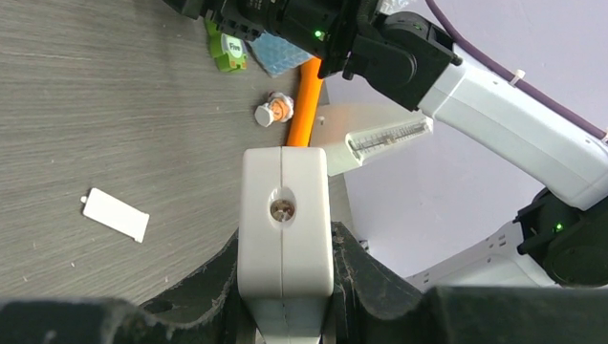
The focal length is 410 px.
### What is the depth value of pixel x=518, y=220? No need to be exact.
~17 inches

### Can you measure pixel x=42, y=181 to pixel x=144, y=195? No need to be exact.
~4 inches

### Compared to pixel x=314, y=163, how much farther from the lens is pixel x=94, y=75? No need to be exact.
~10 inches

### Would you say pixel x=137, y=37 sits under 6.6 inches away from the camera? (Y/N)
N

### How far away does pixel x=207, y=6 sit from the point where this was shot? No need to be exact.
~15 inches

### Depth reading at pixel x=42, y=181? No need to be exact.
~12 inches

